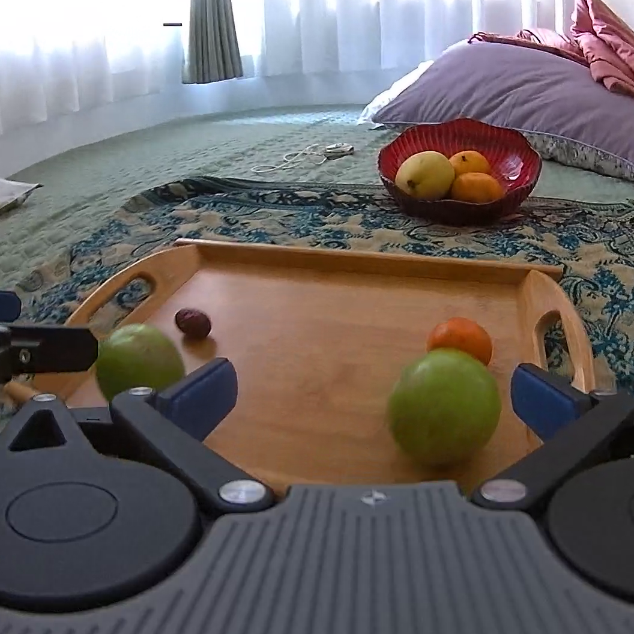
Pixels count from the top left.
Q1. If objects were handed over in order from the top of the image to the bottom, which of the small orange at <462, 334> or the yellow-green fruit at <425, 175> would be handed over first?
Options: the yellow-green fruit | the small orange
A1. the yellow-green fruit

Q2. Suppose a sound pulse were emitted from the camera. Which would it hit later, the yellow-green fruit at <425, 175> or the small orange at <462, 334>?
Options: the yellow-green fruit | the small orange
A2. the yellow-green fruit

